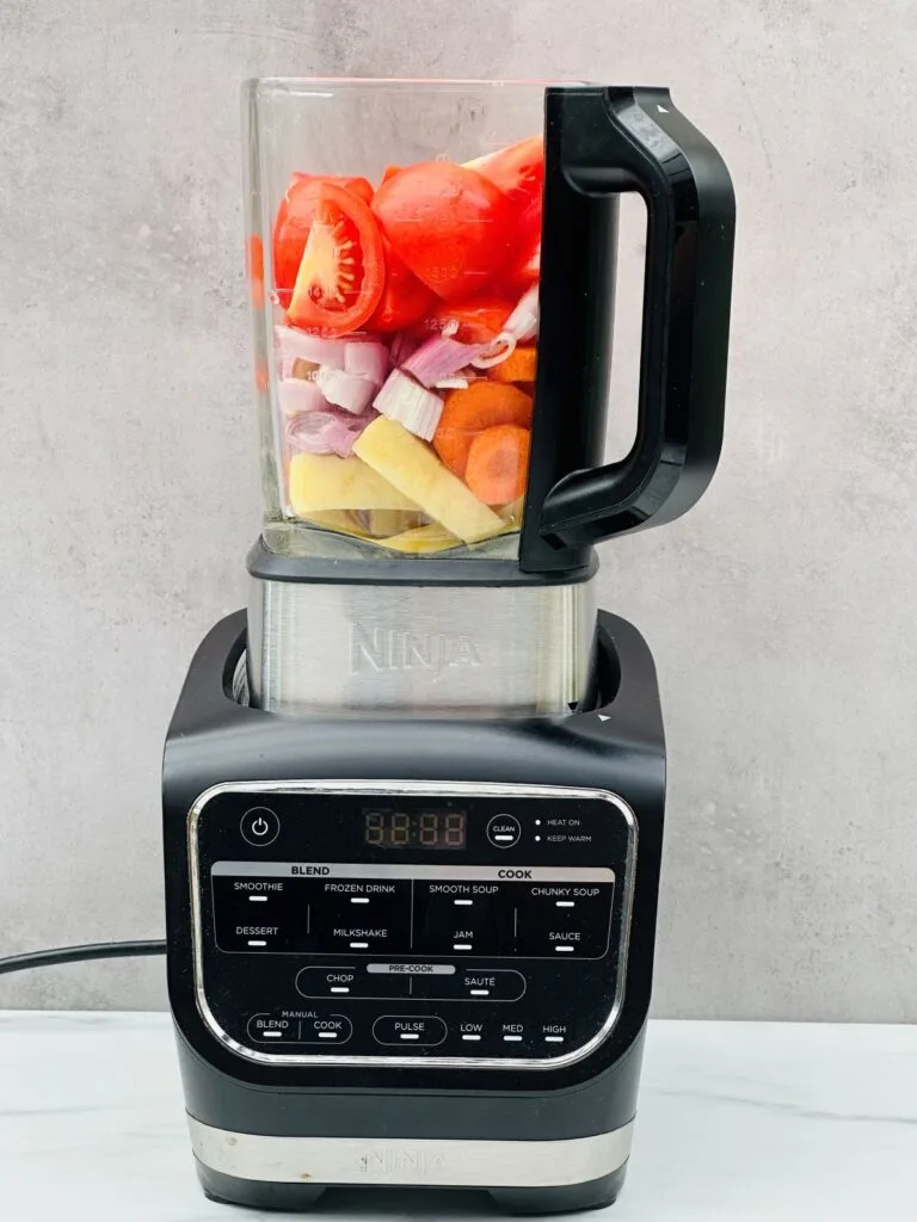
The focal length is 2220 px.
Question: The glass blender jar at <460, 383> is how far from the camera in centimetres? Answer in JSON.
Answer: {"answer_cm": 80.6}

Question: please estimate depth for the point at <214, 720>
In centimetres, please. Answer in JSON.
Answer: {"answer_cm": 83.2}

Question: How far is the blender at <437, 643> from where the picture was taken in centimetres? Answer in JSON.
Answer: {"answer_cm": 82.6}

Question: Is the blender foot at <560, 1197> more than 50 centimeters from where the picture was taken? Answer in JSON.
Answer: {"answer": true}

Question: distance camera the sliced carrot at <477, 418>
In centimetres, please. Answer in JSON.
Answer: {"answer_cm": 80.9}

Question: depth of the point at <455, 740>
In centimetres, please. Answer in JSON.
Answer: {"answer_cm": 81.8}

